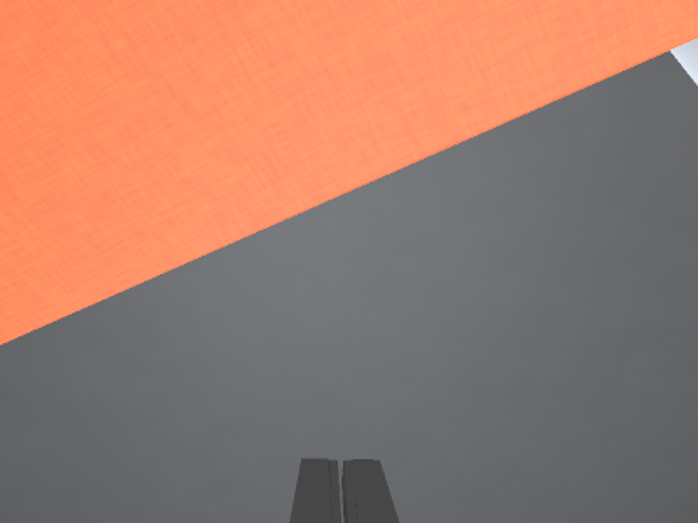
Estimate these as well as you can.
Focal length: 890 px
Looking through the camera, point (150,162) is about 0.299 meters away.
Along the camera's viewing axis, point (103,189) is 0.305 meters out.
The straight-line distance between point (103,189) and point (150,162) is 0.021 meters.
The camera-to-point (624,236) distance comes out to 1.097 meters.
